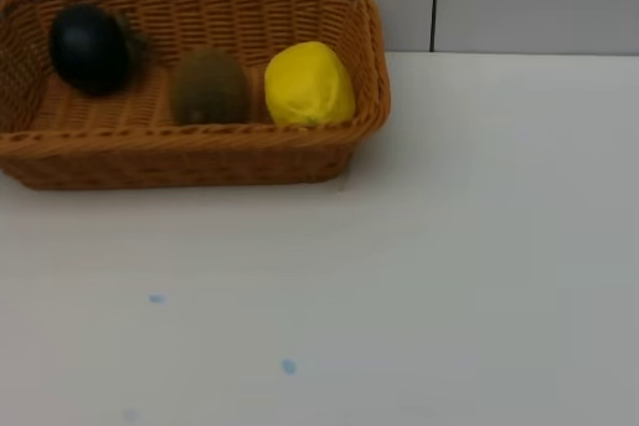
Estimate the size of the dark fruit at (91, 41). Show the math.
Physical size: about 6.4 cm
Edge pixels: (91, 5), (91, 93)
Size in pixels = 93 - 5 = 88 px
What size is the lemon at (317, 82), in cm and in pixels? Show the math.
Physical size: about 6.1 cm
Edge pixels: (264, 89), (350, 78)
Size in pixels = sqrt((350 - 264)^2 + (89 - 78)^2) = 87 px
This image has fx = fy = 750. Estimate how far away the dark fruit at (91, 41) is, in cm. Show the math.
Depth = focal length * physical size / size in pixels = 750 * 6.4 / 88 = 54.5 cm
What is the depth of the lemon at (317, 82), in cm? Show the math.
Depth = focal length * physical size / size in pixels = 750 * 6.1 / 87 = 52.6 cm
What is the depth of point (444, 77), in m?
0.634
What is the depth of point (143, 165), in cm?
50.3
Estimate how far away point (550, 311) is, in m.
0.475
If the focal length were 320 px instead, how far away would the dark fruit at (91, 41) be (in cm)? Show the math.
Depth = focal length * physical size / size in pixels = 320 * 6.4 / 88 = 23.3 cm
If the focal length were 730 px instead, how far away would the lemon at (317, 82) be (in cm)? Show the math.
Depth = focal length * physical size / size in pixels = 730 * 6.1 / 87 = 51.2 cm
